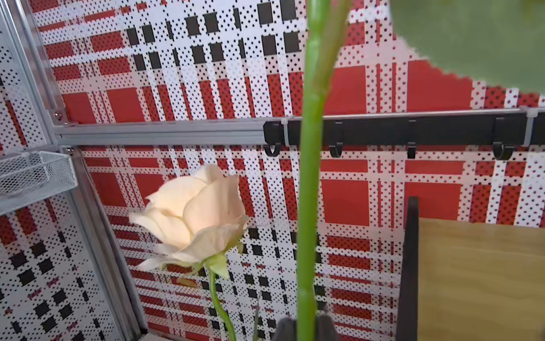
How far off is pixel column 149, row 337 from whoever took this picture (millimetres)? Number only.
692
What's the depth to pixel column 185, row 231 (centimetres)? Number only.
19.2
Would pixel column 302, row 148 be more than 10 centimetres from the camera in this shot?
No.
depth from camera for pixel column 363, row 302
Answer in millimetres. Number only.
471
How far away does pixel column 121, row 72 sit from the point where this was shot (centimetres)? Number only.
49.1
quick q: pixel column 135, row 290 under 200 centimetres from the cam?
Yes.
